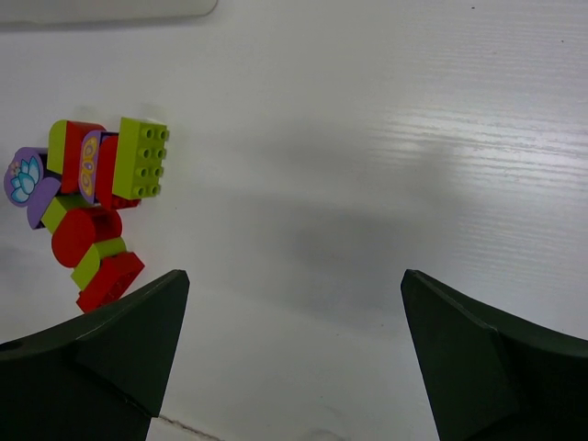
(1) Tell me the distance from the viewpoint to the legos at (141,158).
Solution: Roughly 28.9 centimetres from the viewpoint.
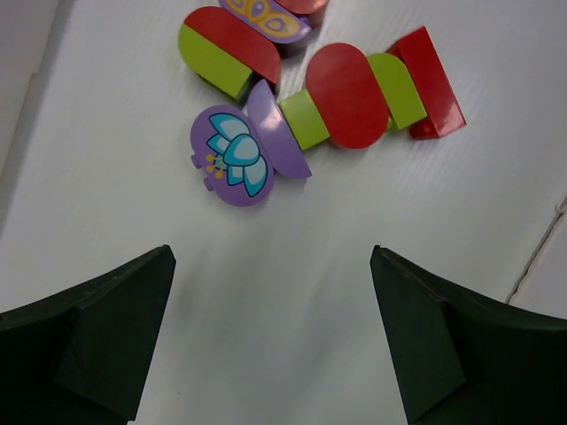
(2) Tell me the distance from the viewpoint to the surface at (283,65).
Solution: Roughly 22.8 centimetres from the viewpoint.
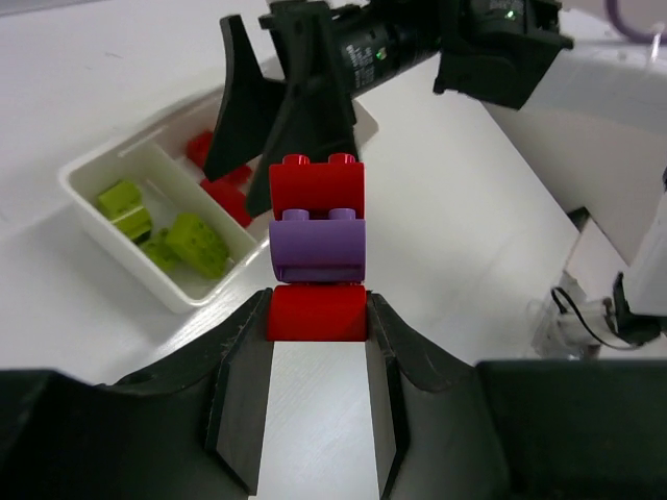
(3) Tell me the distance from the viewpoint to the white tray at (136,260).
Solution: Roughly 31.3 centimetres from the viewpoint.
